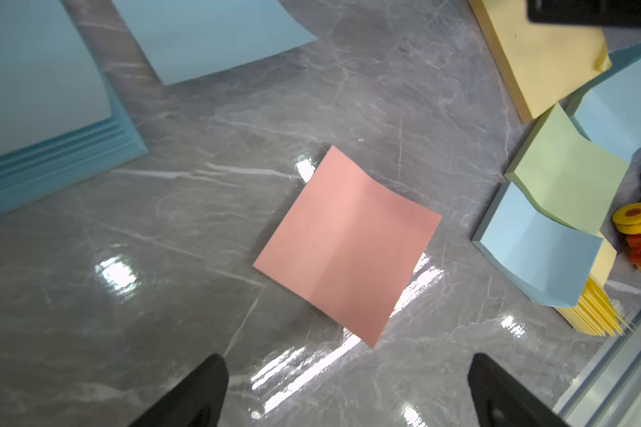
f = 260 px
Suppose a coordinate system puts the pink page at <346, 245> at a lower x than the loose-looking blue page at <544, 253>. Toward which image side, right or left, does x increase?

Right.

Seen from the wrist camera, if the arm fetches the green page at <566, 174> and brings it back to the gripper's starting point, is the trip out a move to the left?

No.

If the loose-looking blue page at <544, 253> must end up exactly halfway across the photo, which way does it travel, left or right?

Left.

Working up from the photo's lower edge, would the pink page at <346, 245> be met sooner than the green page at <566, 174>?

Yes.

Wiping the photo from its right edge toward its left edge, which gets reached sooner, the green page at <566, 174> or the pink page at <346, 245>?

The green page.

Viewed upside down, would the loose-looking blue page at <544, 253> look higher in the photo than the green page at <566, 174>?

Yes.

